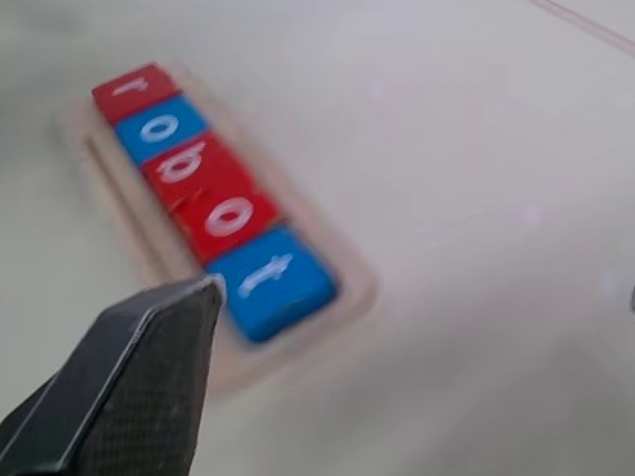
Prompt: Depth of the spot at (222, 254) from the viewer? Answer in a sentence.
Response: The spot at (222, 254) has a depth from the camera of 19.0 centimeters.

Prompt: Depth of the spot at (128, 83) from the viewer? Answer in a sentence.
Response: The spot at (128, 83) has a depth from the camera of 26.3 centimeters.

Prompt: Depth of the spot at (469, 330) from the viewer? Answer in a sentence.
Response: The spot at (469, 330) has a depth from the camera of 15.4 centimeters.

Prompt: Depth of the spot at (426, 362) from the viewer? Answer in a sentence.
Response: The spot at (426, 362) has a depth from the camera of 15.1 centimeters.

